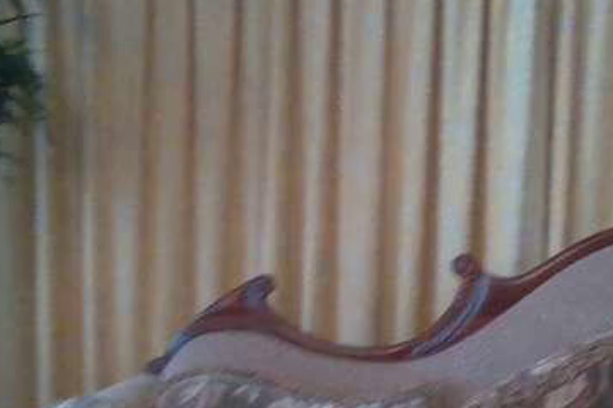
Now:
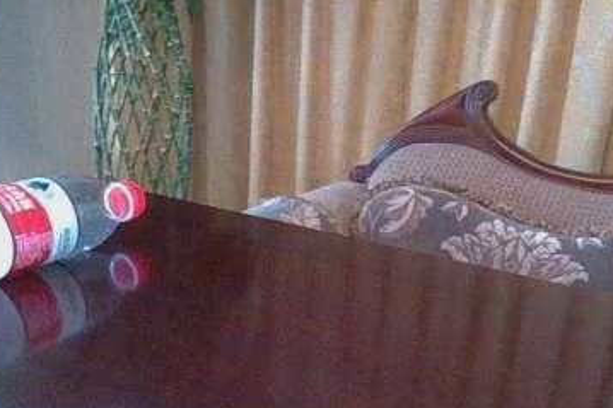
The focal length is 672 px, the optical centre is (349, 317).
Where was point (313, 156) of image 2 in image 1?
[104, 354]
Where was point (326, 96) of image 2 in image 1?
[117, 294]
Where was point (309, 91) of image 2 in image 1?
[100, 291]
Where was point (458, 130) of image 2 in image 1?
[244, 319]
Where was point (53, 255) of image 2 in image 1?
out of view
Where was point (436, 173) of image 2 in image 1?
[227, 360]
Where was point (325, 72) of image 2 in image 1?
[114, 272]
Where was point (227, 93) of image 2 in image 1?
[14, 297]
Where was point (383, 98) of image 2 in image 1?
[173, 292]
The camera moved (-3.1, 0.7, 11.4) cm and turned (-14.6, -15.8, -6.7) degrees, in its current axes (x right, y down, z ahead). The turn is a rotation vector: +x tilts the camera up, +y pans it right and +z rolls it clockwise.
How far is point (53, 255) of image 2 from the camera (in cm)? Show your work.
Match in image 1: out of view, so can't triangulate
Estimated depth ≈ 47.7 cm
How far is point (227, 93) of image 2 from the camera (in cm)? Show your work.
Match in image 1: (14, 297)
Lens distortion: small
Corrected for the turn = (14, 297) rotated by (14.6, 15.8, 6.7) degrees = (227, 102)
Disparity in y = 102 - 93 = 9 px, too small to triangulate
Estimated depth ≈ 261.5 cm
